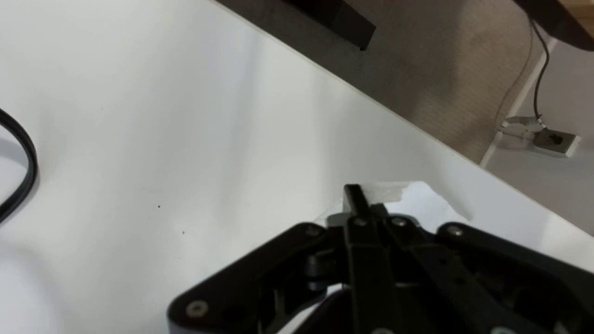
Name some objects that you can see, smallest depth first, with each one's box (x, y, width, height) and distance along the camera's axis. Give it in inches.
1. black cable: [0, 109, 39, 114]; 7.8 in
2. electrical outlet box: [533, 128, 48, 29]; 47.1 in

